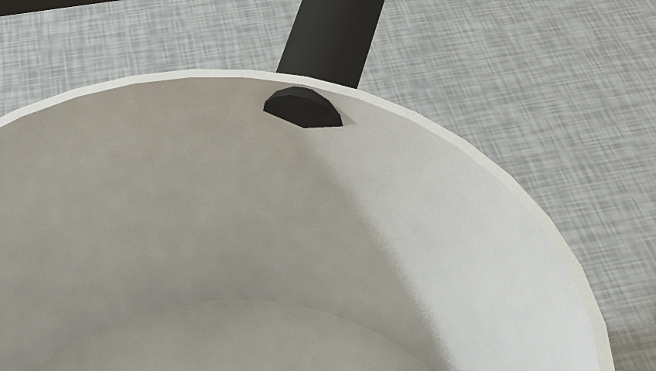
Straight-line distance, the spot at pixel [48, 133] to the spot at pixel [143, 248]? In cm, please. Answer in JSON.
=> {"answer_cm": 5.6}
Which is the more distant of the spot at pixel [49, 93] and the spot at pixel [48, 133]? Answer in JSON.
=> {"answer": "spot at pixel [49, 93]"}
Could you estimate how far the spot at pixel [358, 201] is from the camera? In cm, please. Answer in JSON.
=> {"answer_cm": 29.5}
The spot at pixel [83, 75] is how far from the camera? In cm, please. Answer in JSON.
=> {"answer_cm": 41.5}
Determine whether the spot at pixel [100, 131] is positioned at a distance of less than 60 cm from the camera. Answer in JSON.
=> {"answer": true}
